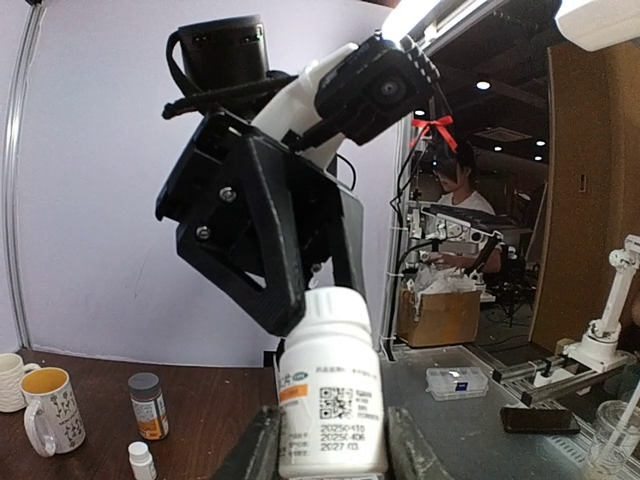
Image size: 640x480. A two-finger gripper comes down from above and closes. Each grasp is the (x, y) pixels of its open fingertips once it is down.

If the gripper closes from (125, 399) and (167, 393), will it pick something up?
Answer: Yes

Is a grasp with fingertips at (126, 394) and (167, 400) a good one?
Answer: Yes

